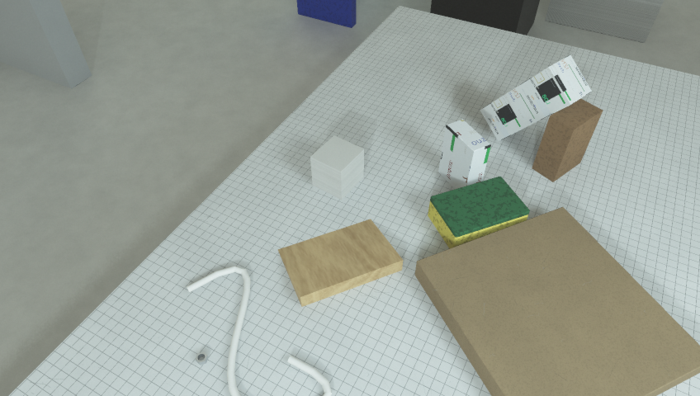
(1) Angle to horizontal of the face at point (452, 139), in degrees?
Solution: 89
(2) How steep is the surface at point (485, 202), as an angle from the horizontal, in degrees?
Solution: 0
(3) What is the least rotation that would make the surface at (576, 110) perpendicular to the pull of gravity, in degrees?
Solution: 0
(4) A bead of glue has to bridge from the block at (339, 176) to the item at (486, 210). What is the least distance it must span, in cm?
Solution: 9.5
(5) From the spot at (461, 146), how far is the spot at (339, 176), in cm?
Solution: 13.9
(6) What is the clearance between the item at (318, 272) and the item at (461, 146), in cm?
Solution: 11.2
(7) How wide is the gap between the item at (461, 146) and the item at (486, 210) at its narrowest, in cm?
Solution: 0.8
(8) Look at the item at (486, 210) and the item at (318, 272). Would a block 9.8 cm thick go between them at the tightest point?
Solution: No.
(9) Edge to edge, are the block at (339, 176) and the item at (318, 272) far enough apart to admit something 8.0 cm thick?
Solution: No.
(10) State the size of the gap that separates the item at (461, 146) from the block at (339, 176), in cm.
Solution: 9.3
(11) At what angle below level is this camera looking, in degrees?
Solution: 46
